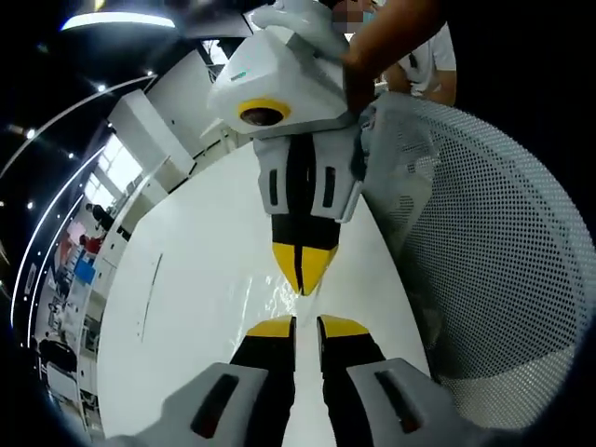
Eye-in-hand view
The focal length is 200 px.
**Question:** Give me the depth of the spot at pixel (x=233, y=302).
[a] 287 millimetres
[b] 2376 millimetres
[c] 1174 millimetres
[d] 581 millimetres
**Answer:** a

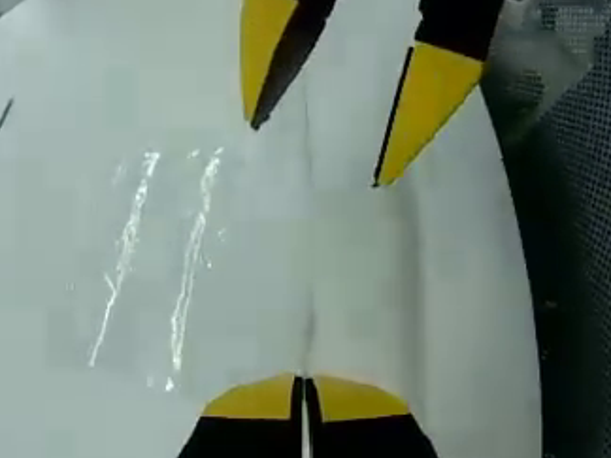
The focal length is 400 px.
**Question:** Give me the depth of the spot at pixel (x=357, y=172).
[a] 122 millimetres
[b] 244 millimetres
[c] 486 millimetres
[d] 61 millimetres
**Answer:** b

